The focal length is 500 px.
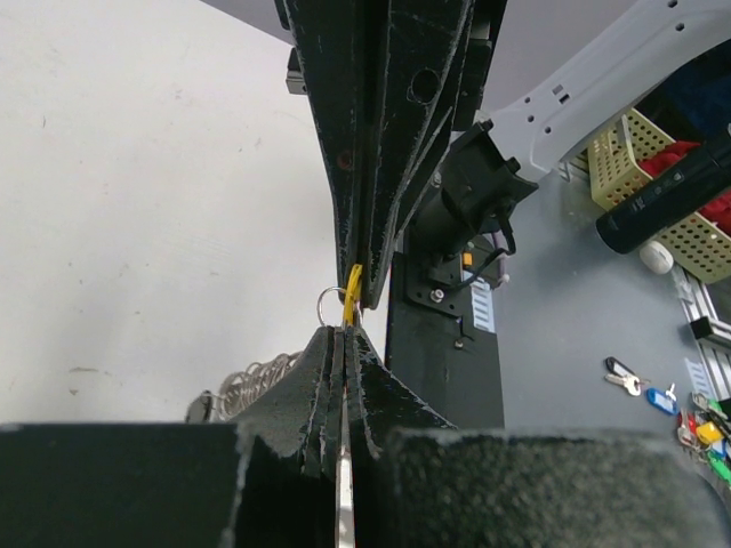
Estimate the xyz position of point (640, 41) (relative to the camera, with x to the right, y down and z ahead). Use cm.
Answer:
(20.8, -17.7, 38.0)

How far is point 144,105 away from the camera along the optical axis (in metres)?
0.484

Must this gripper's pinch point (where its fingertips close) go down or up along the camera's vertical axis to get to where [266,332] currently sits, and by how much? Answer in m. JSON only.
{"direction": "down", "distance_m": 0.030}

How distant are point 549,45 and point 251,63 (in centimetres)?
42.3

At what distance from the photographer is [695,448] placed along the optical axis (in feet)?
1.984

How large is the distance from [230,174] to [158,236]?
0.353 feet

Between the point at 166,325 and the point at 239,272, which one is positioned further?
the point at 239,272

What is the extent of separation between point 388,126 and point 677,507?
131mm

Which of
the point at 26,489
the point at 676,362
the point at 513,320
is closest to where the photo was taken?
the point at 26,489

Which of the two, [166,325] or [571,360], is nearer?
[166,325]

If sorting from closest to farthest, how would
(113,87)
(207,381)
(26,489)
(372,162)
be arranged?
(26,489), (372,162), (207,381), (113,87)

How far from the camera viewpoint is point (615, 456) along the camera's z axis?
3.3cm

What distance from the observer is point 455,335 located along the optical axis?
1.691 feet

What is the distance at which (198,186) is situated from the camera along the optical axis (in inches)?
18.26

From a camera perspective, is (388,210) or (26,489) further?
(388,210)

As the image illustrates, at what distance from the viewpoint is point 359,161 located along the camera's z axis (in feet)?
0.510

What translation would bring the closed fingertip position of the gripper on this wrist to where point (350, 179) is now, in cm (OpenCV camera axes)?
(0.1, -5.0, 1.0)

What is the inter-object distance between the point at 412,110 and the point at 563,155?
342 millimetres

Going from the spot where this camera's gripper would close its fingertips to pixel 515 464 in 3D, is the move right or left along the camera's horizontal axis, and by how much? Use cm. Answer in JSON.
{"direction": "right", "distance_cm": 1.6}

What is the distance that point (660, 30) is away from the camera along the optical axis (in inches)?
14.59

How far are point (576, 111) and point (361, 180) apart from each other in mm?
328

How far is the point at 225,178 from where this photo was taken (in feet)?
1.588

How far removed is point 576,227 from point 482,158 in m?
0.349

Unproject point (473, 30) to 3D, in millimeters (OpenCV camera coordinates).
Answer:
(35, -79, 162)

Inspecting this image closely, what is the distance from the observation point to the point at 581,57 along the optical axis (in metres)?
0.409

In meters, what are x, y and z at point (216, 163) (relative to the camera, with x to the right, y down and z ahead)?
(-0.148, -0.109, 0.488)

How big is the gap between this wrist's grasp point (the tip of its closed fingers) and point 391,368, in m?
0.317
